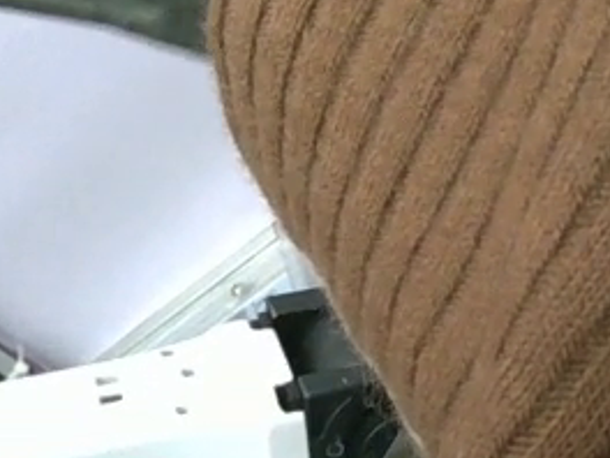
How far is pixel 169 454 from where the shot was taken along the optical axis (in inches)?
14.52

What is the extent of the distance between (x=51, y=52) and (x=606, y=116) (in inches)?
23.79

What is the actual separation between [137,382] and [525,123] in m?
0.33

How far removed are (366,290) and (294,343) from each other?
31.9cm

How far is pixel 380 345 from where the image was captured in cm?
8.9

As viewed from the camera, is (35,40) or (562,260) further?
(35,40)

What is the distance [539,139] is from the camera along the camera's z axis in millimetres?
76

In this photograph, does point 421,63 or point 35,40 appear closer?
point 421,63

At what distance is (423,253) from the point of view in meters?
0.08

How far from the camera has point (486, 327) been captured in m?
0.08

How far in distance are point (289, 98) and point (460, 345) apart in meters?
0.03

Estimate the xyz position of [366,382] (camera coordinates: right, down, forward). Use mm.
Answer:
(24, 58, 377)

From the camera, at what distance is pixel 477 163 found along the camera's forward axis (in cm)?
8.0

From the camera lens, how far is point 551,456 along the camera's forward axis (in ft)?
0.24

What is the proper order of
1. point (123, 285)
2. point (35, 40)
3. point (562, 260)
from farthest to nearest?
point (123, 285) > point (35, 40) > point (562, 260)

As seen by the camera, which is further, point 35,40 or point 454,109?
point 35,40

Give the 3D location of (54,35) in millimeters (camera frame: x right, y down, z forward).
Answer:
(-144, -113, 640)

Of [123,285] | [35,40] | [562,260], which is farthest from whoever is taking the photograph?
[123,285]

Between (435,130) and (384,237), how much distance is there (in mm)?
10

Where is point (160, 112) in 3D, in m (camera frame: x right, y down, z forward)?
(-0.089, -0.074, 0.680)

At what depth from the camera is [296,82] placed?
9.1cm

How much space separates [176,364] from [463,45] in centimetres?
32.6

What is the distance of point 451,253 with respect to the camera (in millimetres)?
81
